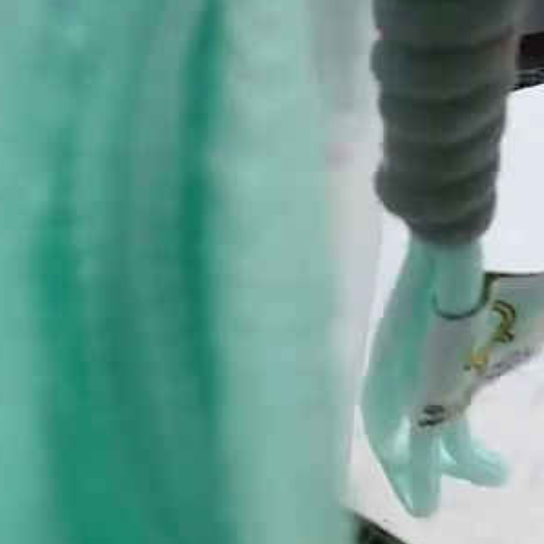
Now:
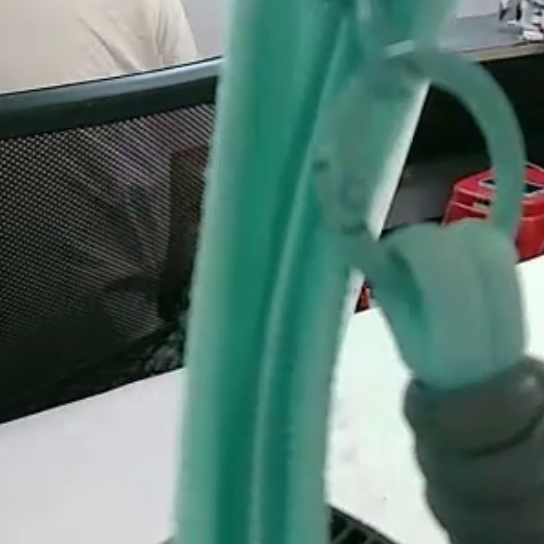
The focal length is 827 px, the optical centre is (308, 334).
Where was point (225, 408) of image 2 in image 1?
moved
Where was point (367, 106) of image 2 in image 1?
moved
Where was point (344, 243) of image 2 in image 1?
moved
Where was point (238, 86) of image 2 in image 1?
moved
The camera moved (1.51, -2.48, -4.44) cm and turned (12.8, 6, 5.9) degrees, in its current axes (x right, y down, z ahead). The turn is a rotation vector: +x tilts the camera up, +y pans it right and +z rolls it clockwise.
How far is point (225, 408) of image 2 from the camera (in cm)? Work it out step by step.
In image 1: it moved, so can't triangulate
Depth by eye ≈ 8.6 cm
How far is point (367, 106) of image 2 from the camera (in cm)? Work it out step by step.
In image 1: it moved, so can't triangulate
Depth by eye ≈ 8.3 cm
